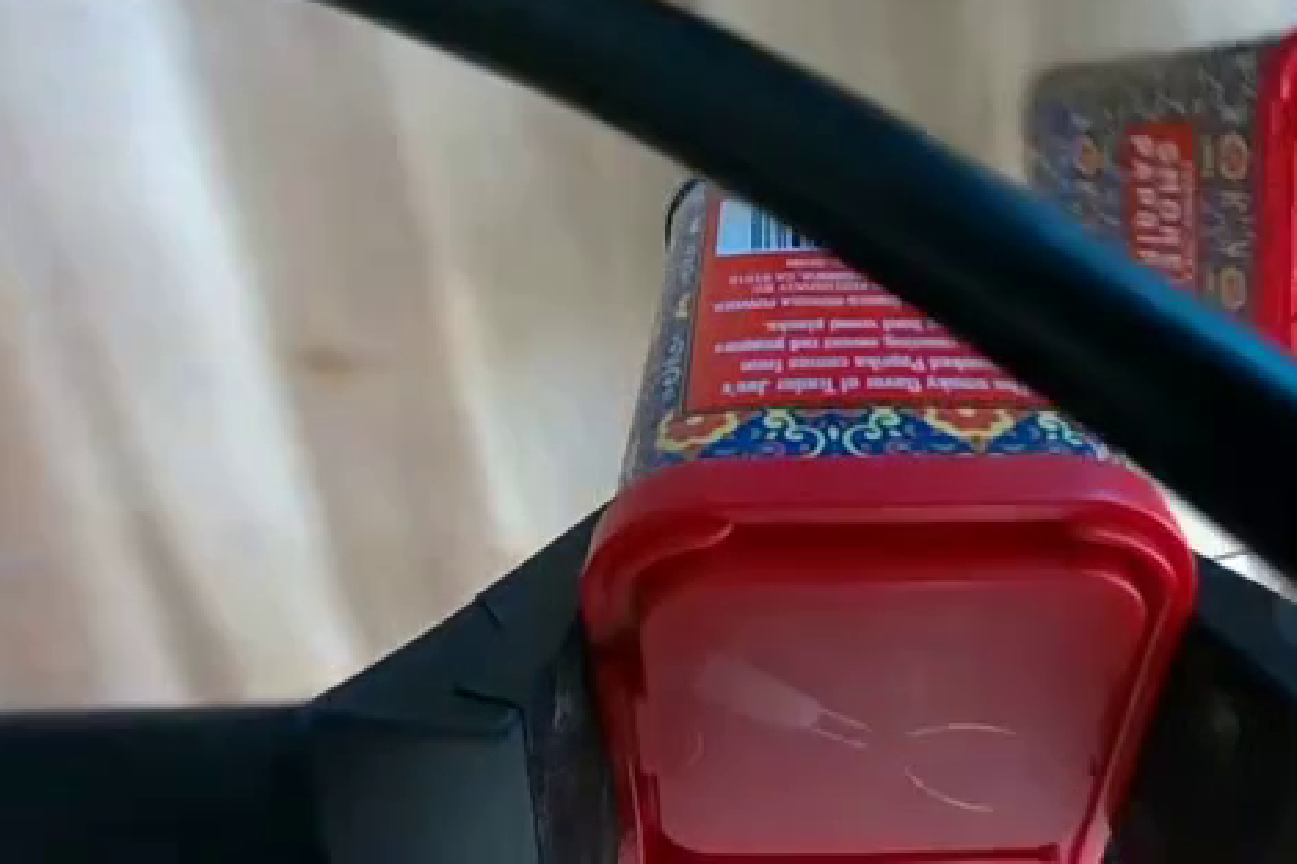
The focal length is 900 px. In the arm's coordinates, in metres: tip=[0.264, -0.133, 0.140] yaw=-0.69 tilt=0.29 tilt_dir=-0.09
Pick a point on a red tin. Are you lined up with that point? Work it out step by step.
Red tin: at (887, 572)
Spot straight below the gripper: (847, 522)
Offset right in the picture ≈ -0.011 m (measured parallel to the ground, though from here the point appears right of the landing spot)
Offset up in the picture ≈ 0.012 m (measured parallel to the ground, though from here the point appears below the landing spot)
Picture right, in the arm's axes = (cos(yaw), sin(yaw)) = (cos(-0.69), sin(-0.69)) = (0.771, -0.637)
Picture up, in the arm's axes = (-sin(yaw), cos(yaw)) = (0.637, 0.771)
Move = offset right × picture right + offset up × picture up = -0.011 × (0.771, -0.637) + 0.012 × (0.637, 0.771) = (-0.001, 0.016) m
Target = tip + move = (0.264, -0.133) + (-0.001, 0.016) = (0.263, -0.117) m
Distance to move = √((-0.001)² + 0.016²) = 0.016 m
Lined up (within 0.02 m)? 0.016 < 0.02, so yes
